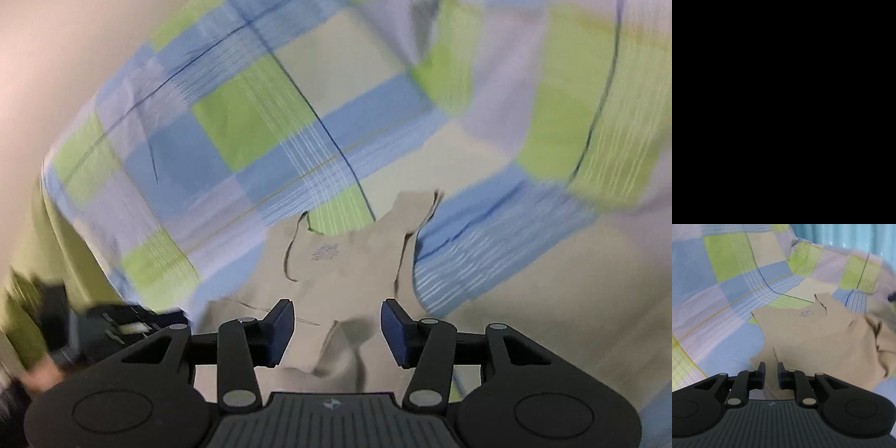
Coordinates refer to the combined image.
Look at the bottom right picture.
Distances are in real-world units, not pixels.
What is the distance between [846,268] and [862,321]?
0.304 metres

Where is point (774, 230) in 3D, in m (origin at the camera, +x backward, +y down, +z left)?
(-0.421, -0.462, 0.031)

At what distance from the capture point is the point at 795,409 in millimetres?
56

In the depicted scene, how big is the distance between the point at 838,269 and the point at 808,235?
373 mm

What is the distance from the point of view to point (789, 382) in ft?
0.322

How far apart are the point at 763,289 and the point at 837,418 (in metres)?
0.436

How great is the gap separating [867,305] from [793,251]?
0.415 m

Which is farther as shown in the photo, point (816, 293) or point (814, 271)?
point (814, 271)

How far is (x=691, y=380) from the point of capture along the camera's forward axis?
0.196 metres

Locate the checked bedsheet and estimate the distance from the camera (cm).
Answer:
(705, 293), 25.5 cm

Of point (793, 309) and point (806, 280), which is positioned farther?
point (806, 280)

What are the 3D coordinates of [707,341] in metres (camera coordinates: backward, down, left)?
(-0.262, 0.012, 0.177)

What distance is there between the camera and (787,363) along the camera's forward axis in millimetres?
219

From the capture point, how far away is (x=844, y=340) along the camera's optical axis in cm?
25.1

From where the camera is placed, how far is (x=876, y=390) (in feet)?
0.544

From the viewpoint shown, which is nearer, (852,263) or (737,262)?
(737,262)

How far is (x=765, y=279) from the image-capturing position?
0.433 meters

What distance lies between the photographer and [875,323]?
25.7cm
